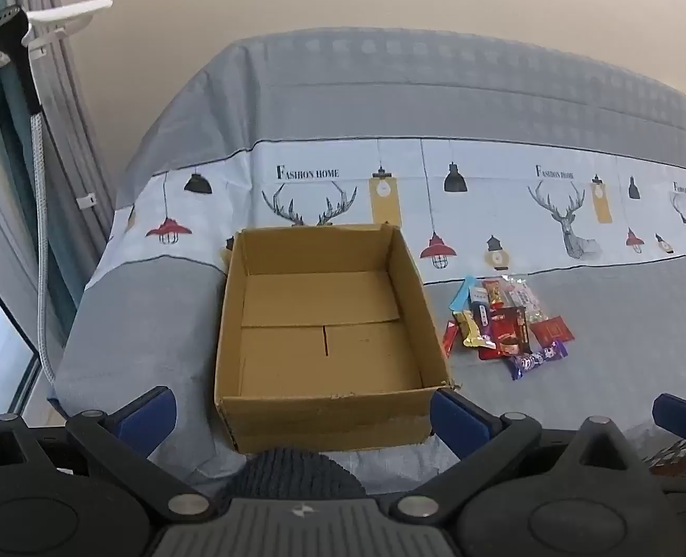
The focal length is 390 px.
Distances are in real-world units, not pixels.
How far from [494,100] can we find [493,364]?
60.3cm

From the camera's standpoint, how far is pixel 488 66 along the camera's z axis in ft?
2.569

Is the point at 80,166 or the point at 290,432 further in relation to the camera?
the point at 80,166

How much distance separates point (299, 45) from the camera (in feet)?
2.459

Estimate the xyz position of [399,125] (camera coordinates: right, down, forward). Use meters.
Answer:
(0.126, -0.332, 0.794)

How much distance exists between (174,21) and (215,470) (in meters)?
0.992

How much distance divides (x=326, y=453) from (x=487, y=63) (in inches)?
34.83

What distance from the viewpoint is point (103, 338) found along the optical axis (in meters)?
0.425

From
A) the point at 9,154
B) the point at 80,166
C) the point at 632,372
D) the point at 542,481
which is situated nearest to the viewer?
the point at 542,481

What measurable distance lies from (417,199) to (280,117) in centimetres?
33.3

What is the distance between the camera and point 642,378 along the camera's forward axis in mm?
556

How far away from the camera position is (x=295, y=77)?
0.756 m

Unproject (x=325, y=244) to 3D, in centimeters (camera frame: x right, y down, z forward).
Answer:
(-3.1, -6.0, 68.9)

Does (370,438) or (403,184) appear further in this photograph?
(403,184)

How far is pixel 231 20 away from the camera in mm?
774

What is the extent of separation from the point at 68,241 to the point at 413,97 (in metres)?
0.907

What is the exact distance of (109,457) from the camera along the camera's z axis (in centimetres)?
6.5

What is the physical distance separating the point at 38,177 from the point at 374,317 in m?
0.743

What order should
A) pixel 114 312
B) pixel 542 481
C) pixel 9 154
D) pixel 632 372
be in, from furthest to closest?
pixel 9 154, pixel 632 372, pixel 114 312, pixel 542 481

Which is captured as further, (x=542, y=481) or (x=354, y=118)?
(x=354, y=118)

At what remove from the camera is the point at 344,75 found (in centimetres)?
76.7

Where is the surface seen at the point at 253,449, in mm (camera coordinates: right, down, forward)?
(-118, 230, 481)

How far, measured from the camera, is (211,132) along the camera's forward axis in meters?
0.771
